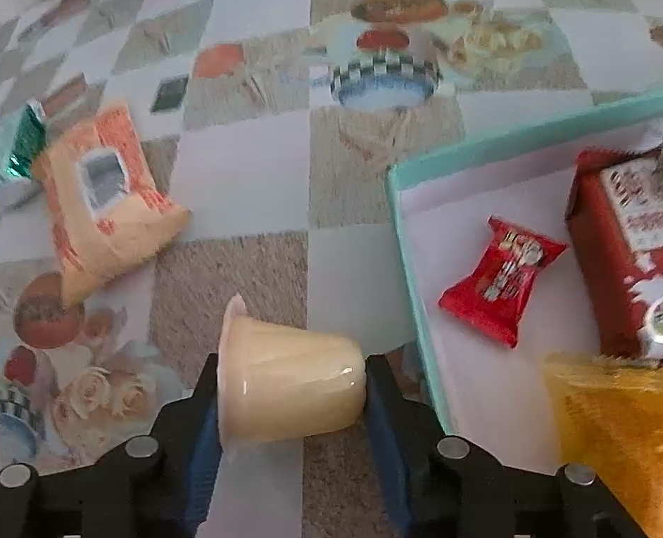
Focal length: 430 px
Question: how far is the spot at pixel (424, 13) from the spot at pixel (43, 406) in real life
Use cm.
Answer: approximately 27.2cm

Question: i need the depth for the spot at pixel (43, 406)
Use cm.
Answer: approximately 15.8cm

Question: Depth to the spot at pixel (243, 155), please. Use cm.
Answer: approximately 18.5cm

Question: Looking at this photo, what's the depth of the spot at pixel (543, 520)? Use cm.
Answer: approximately 6.7cm

Question: How far away from the viewer does the spot at pixel (643, 265) sit? Use cm.
Answer: approximately 10.7cm

Question: Which is farther from the spot the photo was taken from, the spot at pixel (385, 408) or the spot at pixel (115, 164)?
Answer: the spot at pixel (115, 164)

Question: Find the distance between the spot at pixel (543, 520) and the spot at pixel (385, 408). Use cm.
Answer: approximately 4.4cm

